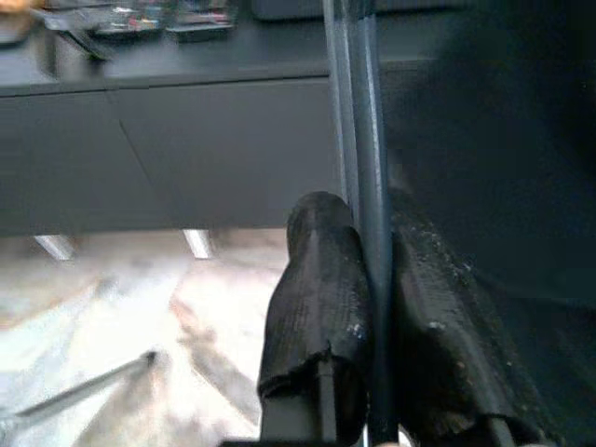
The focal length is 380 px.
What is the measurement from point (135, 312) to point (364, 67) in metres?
0.98

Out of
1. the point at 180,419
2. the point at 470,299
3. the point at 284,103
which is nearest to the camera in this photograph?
the point at 470,299

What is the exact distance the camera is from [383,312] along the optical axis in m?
0.06

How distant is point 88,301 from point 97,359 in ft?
0.56

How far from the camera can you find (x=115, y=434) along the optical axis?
29.20 inches

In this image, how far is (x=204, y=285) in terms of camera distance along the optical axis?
95.9 centimetres

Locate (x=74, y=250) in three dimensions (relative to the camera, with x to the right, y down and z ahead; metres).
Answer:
(-0.629, 0.083, 1.044)

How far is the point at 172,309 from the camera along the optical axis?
3.011 ft

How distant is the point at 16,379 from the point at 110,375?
300 mm

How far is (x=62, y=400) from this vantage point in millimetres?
597

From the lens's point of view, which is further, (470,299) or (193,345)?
(193,345)

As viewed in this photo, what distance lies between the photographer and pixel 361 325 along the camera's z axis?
0.178 feet

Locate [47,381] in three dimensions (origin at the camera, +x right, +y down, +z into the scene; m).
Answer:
(-0.552, 0.352, 0.818)

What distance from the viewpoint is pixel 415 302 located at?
2.24 inches

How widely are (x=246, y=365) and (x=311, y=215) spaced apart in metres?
0.81

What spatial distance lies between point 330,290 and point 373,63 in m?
0.04

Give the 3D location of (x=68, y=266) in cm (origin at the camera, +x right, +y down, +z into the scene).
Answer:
(-63.3, 12.8, 102.4)

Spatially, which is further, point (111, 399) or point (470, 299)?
point (111, 399)

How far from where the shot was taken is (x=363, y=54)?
69 millimetres

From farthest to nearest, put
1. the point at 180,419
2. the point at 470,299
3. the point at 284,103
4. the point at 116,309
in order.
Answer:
the point at 116,309, the point at 180,419, the point at 284,103, the point at 470,299

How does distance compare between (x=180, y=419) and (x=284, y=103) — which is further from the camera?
(x=180, y=419)

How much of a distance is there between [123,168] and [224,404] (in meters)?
0.51

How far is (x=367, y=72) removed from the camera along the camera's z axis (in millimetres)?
69
